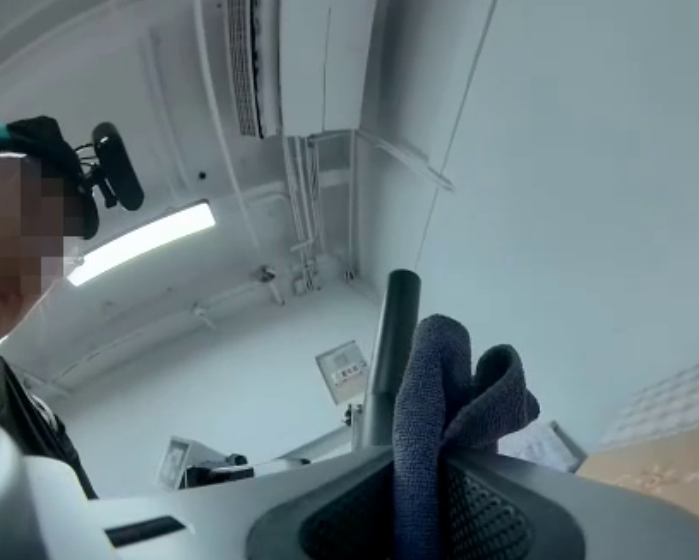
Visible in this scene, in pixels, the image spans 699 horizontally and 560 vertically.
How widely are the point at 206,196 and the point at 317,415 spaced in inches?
87.69

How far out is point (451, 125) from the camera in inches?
46.98

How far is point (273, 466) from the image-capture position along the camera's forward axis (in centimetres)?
21.1

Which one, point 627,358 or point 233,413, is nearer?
point 627,358

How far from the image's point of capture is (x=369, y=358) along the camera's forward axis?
2.66 m

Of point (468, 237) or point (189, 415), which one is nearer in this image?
point (468, 237)

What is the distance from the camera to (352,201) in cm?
250.8

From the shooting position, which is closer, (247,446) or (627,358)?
(627,358)

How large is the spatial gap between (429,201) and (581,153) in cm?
98.0

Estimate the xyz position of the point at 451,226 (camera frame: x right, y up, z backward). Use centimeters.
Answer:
(58.2, 32.7, -144.4)

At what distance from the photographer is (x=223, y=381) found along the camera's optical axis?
2550mm

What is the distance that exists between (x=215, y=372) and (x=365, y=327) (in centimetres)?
168.8

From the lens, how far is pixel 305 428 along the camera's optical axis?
88.75 inches

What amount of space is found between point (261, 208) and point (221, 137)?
3.056 feet

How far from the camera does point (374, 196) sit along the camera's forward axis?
7.346ft

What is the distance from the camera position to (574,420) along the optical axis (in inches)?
33.51

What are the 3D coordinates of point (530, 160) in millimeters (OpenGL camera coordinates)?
(677, 508, -837)
